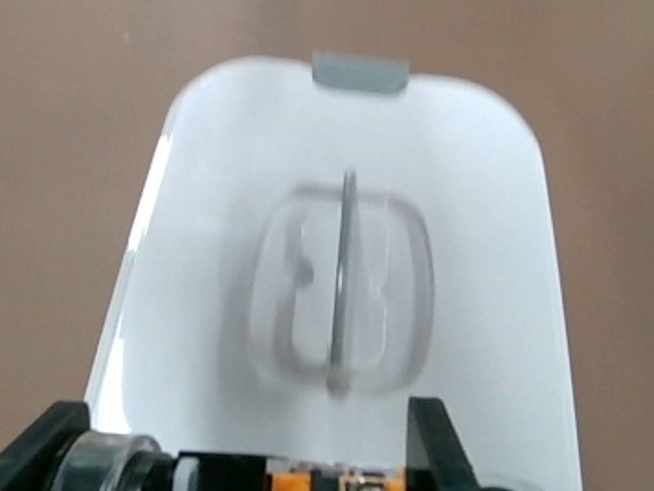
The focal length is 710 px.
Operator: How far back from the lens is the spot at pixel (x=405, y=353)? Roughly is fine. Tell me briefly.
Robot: Roughly 37cm from the viewpoint.
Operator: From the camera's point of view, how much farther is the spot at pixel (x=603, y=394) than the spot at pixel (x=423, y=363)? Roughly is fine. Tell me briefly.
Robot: Something like 16cm.
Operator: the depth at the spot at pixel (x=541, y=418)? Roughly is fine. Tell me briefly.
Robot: About 36cm.
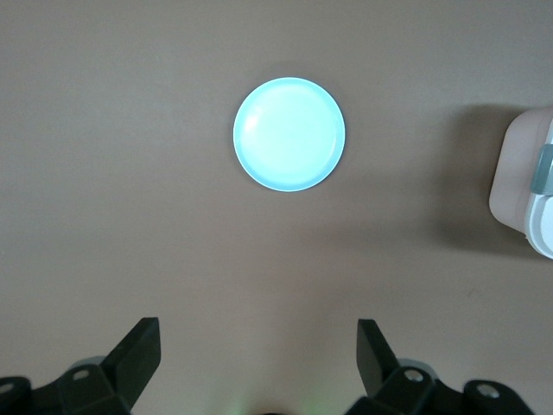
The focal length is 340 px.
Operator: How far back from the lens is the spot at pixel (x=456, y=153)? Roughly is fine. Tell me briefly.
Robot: Roughly 58cm from the viewpoint.
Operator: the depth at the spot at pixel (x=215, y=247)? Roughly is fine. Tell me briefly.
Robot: About 61cm.
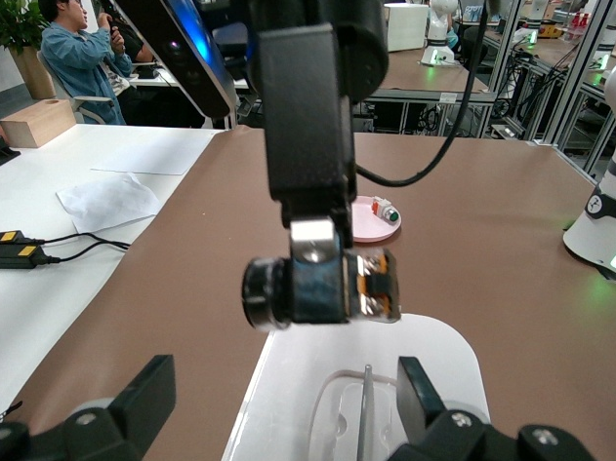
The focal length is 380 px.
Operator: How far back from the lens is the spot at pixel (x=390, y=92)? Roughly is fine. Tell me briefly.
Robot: Roughly 195cm from the viewpoint.
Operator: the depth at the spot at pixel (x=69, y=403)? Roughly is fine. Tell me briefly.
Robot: About 52cm.
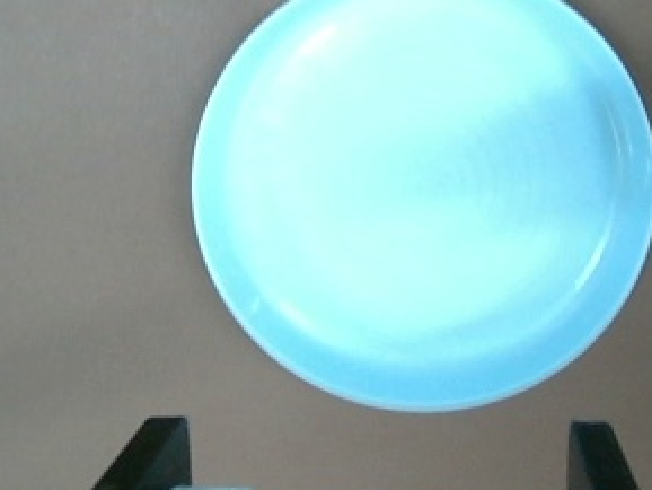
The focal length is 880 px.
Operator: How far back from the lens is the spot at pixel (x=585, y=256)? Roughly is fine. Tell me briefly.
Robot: Roughly 36cm from the viewpoint.
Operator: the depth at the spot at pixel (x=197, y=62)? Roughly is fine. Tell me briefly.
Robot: About 36cm.
